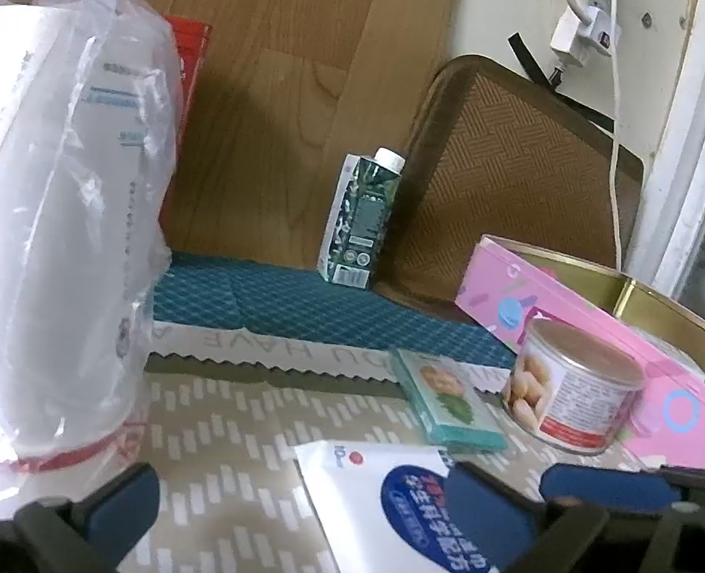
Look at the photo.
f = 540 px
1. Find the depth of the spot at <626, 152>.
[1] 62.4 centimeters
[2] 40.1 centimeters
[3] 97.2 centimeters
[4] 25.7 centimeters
1
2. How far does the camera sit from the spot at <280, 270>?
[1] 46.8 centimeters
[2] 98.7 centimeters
1
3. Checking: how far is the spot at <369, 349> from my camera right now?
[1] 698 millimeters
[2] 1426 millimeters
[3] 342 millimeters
3
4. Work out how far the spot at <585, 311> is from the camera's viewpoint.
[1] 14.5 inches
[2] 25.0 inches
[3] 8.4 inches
1
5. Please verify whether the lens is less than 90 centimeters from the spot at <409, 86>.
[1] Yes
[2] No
1
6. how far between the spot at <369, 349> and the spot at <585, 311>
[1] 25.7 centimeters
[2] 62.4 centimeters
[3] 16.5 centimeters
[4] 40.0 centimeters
3
